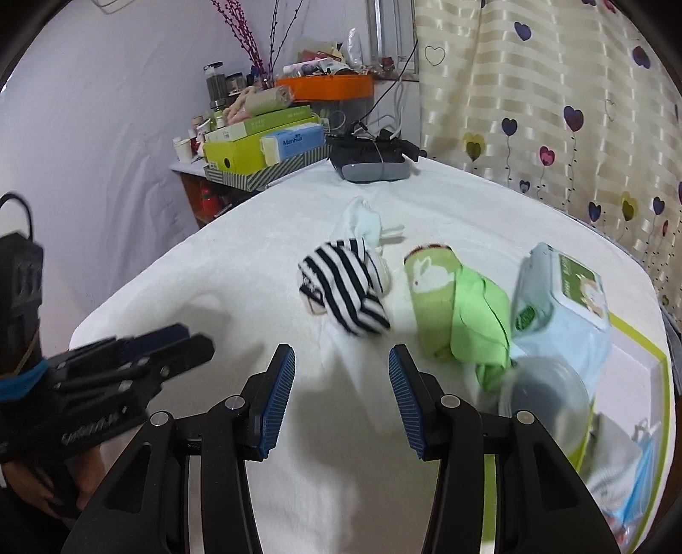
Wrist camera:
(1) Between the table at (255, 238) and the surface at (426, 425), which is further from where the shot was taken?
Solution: the table at (255, 238)
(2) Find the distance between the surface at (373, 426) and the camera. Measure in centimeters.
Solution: around 16.5 centimeters
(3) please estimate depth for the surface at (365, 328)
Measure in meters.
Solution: around 0.179 meters
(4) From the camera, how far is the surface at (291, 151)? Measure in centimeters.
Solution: around 50.0 centimeters
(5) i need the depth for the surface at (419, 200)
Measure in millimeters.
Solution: around 382 millimeters
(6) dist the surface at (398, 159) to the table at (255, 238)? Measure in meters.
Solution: around 0.284 meters
